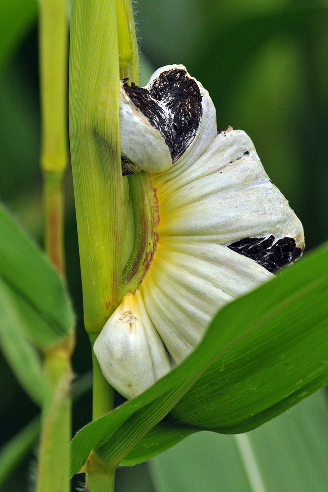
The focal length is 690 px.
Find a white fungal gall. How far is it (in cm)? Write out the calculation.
Location: (193, 230)
Edges: (151, 384), (207, 94)
Apparent size = √((207 − 151)² + (384 − 94)²) = 295 px
Physical size ≈ 12.3 cm
Distance = focal length × physical size / apparent size = 690 × 12.3 / 295 = 28.8 cm
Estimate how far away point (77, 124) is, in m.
0.264
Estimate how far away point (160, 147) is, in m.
0.270
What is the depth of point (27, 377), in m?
0.198
